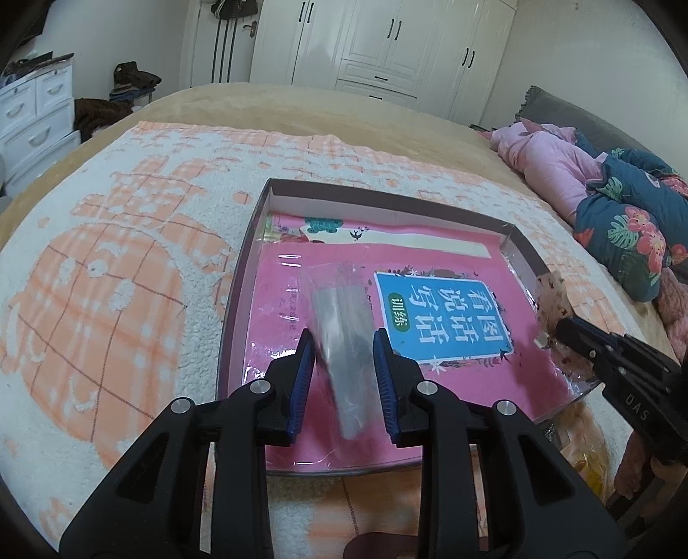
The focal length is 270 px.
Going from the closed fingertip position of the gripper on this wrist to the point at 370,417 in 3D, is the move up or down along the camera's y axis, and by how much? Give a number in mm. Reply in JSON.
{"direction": "down", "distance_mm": 33}

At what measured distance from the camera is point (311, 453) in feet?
0.380

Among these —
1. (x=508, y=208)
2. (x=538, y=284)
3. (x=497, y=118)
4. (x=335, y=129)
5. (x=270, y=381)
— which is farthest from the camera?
(x=497, y=118)

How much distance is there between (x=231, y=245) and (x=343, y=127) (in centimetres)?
50.0

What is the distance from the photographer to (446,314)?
20.4cm

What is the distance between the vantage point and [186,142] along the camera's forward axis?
13.70 inches

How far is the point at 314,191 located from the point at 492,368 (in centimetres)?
22.1

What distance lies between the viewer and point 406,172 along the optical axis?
1.301ft

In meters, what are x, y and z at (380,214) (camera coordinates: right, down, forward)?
(0.038, -0.061, 0.267)

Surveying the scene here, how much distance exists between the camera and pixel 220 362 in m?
0.105

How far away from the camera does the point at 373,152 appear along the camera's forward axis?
0.442 meters

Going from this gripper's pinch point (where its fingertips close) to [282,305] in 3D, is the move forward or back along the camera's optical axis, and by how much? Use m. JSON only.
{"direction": "forward", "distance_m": 0.050}

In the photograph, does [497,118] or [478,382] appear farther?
[497,118]

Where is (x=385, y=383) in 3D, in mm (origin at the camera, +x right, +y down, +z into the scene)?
(14, 36, 82)

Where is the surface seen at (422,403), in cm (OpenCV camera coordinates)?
(2.3, 3.8, 6.9)

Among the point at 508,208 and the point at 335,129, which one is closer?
the point at 508,208

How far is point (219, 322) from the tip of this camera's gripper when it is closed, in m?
0.086

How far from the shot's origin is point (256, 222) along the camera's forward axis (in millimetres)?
190

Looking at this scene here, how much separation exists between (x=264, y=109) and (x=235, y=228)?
564 mm

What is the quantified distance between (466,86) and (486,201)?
2.570 m

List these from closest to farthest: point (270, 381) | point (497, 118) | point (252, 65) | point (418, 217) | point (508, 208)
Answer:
point (270, 381)
point (418, 217)
point (508, 208)
point (252, 65)
point (497, 118)

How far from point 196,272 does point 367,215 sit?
0.563ft

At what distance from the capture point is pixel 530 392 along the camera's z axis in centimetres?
16.5

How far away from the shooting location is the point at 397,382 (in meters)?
0.081

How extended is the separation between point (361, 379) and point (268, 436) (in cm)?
6.6

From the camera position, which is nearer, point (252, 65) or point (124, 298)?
point (124, 298)

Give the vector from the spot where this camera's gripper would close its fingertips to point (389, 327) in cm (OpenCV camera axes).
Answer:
(3.3, 0.4, 5.5)
